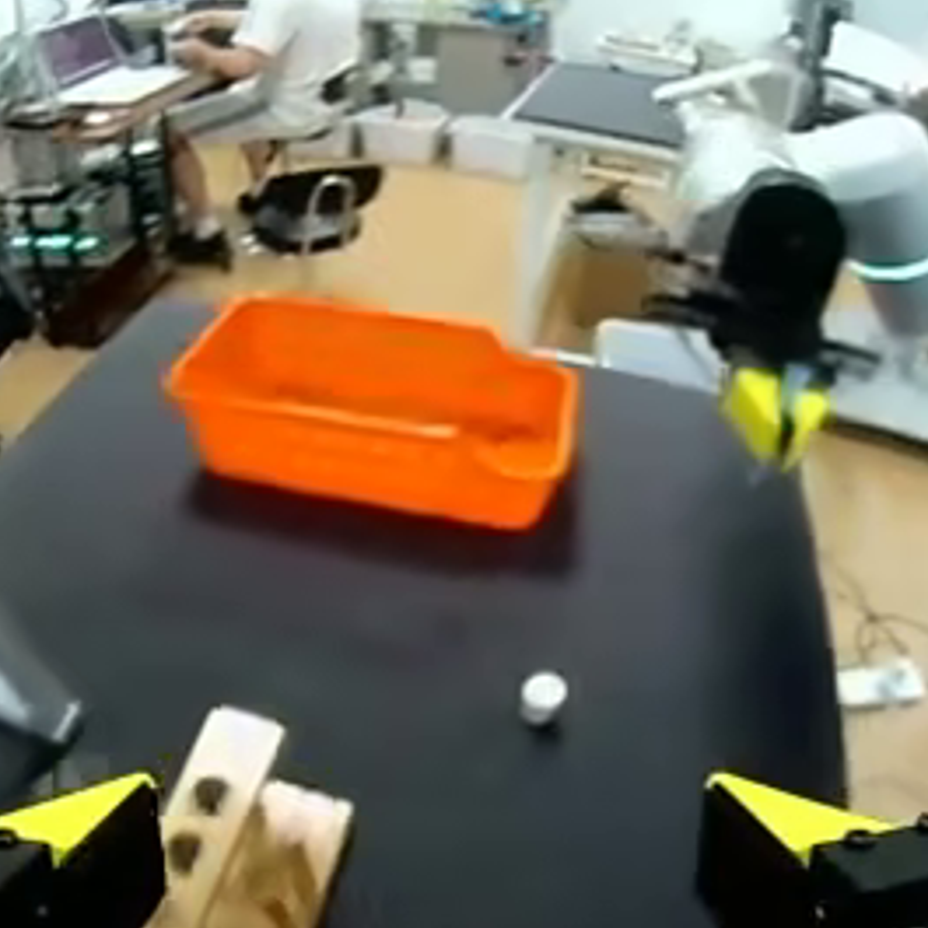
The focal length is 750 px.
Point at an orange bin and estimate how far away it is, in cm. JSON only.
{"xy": [292, 425], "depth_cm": 50.9}
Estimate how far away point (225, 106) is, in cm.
210.4
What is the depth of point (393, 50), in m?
3.513
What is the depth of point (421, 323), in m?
0.591
